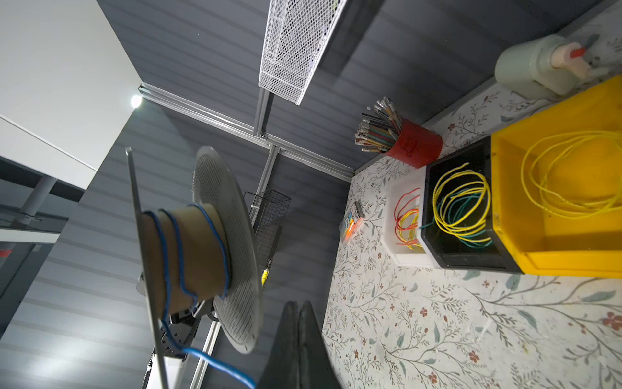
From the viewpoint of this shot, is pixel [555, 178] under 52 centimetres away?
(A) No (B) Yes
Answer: (B) Yes
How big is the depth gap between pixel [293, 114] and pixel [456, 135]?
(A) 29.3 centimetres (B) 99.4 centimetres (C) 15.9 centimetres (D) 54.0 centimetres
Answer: (A) 29.3 centimetres
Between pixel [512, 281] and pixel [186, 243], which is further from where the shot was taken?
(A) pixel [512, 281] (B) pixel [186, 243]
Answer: (A) pixel [512, 281]
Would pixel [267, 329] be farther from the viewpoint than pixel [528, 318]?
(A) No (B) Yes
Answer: (B) Yes
